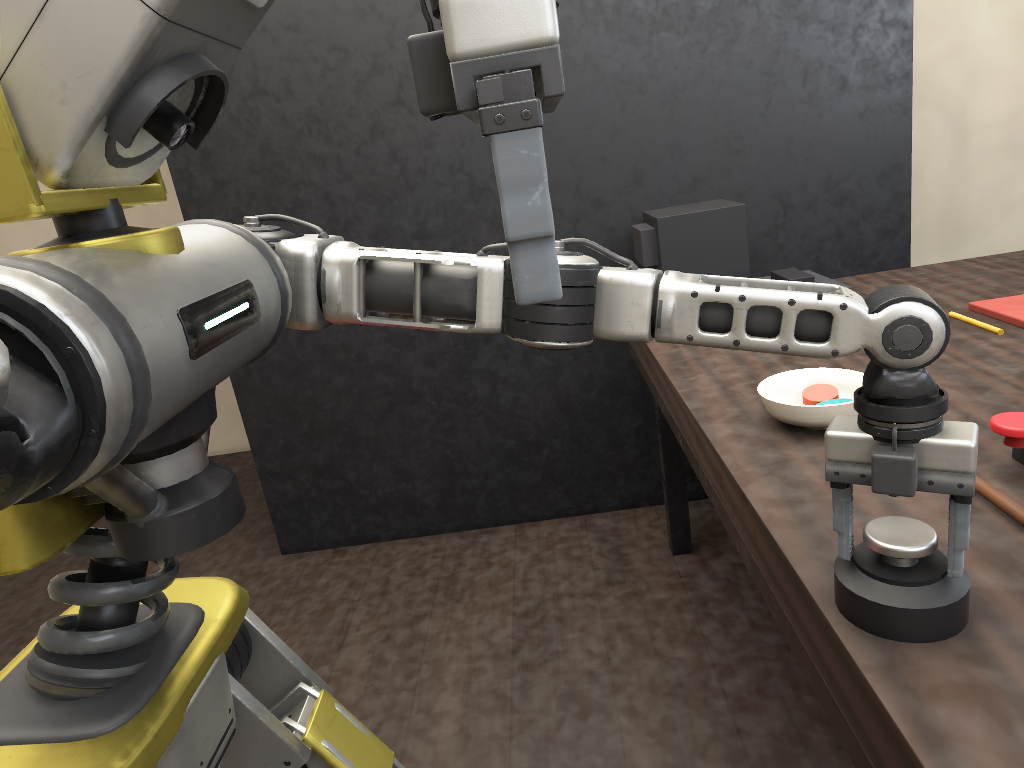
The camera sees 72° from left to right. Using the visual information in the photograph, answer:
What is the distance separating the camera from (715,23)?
1.961 m

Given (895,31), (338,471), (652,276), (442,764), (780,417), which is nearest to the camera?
(652,276)

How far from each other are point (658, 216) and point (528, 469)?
95.7 cm

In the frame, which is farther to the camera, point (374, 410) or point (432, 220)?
point (374, 410)

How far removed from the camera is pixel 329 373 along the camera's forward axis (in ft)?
7.516

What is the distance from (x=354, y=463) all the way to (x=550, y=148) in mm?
1199

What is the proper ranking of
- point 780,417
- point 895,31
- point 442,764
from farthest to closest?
point 895,31 > point 442,764 > point 780,417

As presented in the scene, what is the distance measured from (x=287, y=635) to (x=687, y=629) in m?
1.125

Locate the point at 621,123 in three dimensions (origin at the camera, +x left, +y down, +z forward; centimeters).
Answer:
(-31.7, -75.5, 204.4)

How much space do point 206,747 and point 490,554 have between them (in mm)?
1736

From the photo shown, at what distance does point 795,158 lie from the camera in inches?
81.29

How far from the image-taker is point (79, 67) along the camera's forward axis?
0.383 metres

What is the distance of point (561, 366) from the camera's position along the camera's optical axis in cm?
227.0

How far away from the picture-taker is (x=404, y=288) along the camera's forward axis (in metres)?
0.648

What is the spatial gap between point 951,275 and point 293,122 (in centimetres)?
183.9

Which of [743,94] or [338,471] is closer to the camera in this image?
[743,94]

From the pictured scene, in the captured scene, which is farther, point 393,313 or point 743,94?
point 743,94

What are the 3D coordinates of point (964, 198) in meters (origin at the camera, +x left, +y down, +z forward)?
(-2.041, -0.837, 3.182)

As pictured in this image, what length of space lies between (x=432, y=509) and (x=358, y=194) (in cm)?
106.7

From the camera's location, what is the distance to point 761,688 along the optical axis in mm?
1563

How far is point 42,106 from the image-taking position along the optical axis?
389 millimetres

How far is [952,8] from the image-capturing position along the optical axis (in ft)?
9.686

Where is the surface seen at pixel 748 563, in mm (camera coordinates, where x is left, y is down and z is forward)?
(-314, 238, 936)
